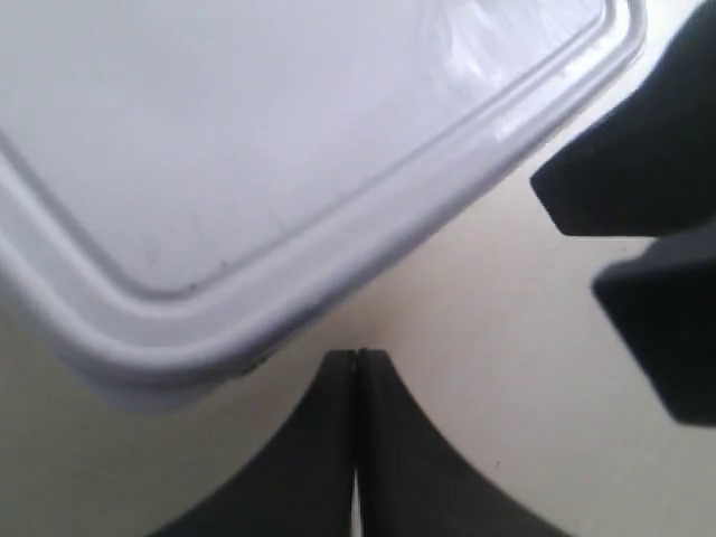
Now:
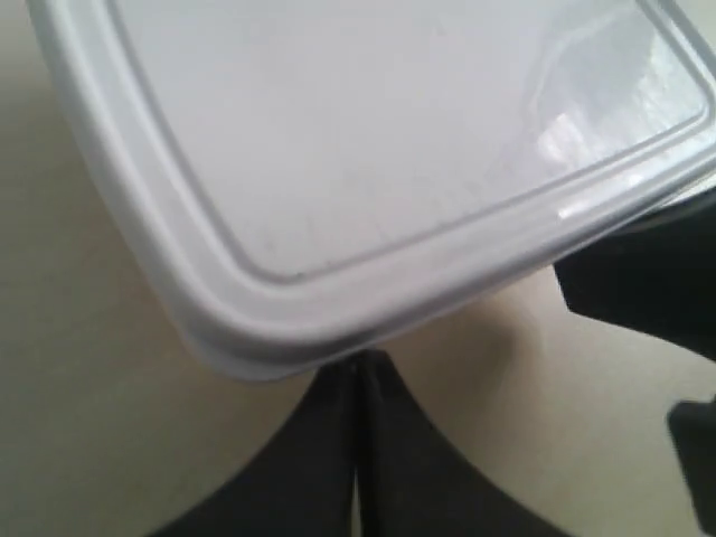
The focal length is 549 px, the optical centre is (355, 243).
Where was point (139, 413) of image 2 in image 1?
out of view
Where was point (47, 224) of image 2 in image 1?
out of view
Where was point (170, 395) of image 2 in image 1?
out of view
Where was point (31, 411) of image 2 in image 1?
out of view
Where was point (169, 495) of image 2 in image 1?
out of view
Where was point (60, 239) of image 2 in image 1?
out of view
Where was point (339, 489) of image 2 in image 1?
on the gripper
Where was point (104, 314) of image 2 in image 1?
out of view
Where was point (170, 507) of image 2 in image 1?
out of view
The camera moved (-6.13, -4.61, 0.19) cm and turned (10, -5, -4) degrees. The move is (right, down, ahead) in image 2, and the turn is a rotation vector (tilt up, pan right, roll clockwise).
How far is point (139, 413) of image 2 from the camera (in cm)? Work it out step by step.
Same point in image 1: out of view, so can't triangulate
Estimated depth: about 14.7 cm
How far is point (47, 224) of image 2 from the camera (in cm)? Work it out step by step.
Same point in image 1: out of view, so can't triangulate
Estimated depth: about 16.0 cm
